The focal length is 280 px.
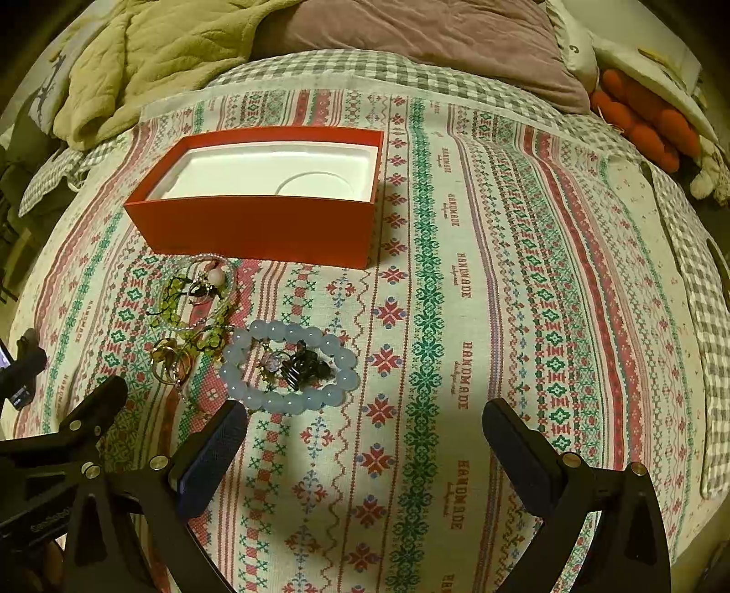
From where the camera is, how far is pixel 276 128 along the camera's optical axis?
0.563 feet

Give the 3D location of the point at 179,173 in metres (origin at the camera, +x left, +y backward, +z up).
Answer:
(0.156, -0.173, 0.123)

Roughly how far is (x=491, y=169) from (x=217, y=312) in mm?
282

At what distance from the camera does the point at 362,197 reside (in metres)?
0.162

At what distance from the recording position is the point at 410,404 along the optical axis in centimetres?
14.8

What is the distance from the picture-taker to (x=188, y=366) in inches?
5.75

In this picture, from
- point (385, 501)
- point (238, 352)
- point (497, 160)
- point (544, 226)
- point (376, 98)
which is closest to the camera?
point (385, 501)

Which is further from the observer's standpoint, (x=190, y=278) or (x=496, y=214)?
(x=496, y=214)

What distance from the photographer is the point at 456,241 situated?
0.655ft

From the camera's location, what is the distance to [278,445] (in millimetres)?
133

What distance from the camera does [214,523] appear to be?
10.5 centimetres

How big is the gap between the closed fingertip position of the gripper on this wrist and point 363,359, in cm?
3.3

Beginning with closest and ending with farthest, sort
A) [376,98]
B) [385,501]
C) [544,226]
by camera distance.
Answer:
[385,501]
[544,226]
[376,98]

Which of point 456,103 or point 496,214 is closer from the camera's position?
point 496,214

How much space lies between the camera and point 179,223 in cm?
14.9

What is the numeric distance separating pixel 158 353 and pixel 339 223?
136 mm

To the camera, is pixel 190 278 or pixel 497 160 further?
pixel 497 160

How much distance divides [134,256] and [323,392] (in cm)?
19.7

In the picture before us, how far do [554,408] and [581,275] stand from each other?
0.420 feet

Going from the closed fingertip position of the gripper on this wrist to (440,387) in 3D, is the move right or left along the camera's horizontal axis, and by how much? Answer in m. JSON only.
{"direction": "right", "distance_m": 0.041}

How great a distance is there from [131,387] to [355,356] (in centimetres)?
15.2

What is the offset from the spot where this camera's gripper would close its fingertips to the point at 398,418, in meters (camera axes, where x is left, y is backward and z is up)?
(-0.017, -0.015, -0.016)

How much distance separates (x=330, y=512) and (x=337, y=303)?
0.119 m

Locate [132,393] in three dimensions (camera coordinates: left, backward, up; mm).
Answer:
(153, -132, -48)

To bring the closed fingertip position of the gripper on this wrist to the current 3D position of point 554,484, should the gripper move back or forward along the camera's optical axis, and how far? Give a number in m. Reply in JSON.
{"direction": "back", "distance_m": 0.075}

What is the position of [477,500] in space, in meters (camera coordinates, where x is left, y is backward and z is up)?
(-0.061, -0.123, -0.099)

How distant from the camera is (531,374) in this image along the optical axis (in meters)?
0.155
